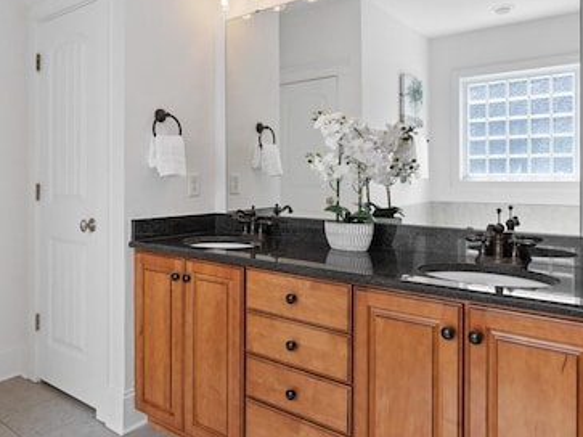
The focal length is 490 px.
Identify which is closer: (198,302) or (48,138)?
(198,302)

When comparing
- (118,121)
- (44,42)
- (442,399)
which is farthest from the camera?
(44,42)

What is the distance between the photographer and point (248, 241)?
2.44 meters

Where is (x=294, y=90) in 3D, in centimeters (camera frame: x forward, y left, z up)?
(238, -1, 63)

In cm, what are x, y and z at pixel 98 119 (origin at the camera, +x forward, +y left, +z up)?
(236, 95, 49)

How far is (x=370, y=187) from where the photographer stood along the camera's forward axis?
2127 mm

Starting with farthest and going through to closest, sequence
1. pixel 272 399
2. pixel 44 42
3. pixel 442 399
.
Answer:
pixel 44 42, pixel 272 399, pixel 442 399

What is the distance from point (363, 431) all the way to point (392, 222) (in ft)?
2.78

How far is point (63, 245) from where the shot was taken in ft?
8.80

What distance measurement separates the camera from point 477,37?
6.26ft

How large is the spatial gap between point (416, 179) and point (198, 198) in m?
1.18

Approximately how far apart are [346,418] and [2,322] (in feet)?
7.40

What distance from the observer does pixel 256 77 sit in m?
2.52

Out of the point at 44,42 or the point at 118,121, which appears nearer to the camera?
the point at 118,121

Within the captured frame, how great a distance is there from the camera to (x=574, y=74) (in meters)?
1.68

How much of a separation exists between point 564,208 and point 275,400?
4.01 feet

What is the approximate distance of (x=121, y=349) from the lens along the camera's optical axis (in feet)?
7.70

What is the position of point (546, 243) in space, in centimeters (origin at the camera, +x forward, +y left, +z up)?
(175, -89, -8)

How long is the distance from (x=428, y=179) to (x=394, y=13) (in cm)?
72

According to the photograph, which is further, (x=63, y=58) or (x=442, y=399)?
(x=63, y=58)

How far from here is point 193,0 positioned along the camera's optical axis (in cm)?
252

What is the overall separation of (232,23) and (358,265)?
5.26 ft

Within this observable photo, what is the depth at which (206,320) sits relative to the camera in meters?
2.00
